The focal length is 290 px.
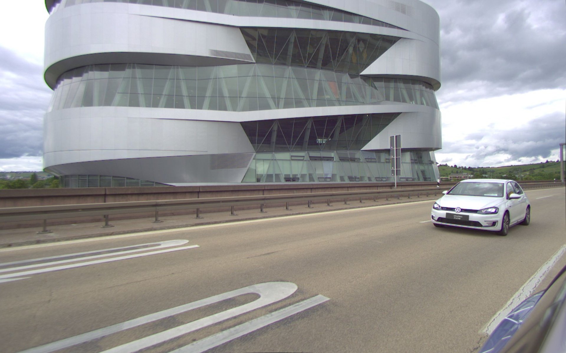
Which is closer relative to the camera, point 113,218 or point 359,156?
point 113,218

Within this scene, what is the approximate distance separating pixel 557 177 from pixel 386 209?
50.4 meters

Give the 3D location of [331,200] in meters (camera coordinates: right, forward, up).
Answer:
(2.78, 15.52, -1.41)

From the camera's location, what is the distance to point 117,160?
4037cm

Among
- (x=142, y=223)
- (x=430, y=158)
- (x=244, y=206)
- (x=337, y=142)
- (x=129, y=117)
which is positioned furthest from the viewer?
(x=430, y=158)

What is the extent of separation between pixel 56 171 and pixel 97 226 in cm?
4704

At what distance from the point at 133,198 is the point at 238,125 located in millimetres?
35831

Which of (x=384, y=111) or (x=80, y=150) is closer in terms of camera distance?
(x=80, y=150)

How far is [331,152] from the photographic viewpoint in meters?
52.3

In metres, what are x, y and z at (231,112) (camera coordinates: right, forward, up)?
(-7.10, 43.48, 8.62)

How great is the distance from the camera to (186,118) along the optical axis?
138 ft

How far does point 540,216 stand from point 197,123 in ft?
129

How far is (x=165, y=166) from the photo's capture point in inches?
1652

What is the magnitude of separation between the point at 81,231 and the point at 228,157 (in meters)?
37.7

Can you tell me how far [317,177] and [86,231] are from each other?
43.8 meters

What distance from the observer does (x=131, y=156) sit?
40.4 meters

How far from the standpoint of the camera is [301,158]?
162 feet

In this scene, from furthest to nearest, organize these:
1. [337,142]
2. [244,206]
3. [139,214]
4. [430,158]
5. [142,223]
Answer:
[430,158] → [337,142] → [244,206] → [139,214] → [142,223]

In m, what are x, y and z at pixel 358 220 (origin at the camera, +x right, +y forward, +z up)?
(2.60, 9.69, -1.51)

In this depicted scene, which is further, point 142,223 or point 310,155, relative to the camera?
point 310,155

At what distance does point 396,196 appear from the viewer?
62.6 feet

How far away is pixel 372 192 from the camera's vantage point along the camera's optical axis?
15.8 m

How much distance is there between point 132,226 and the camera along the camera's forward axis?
7960 mm
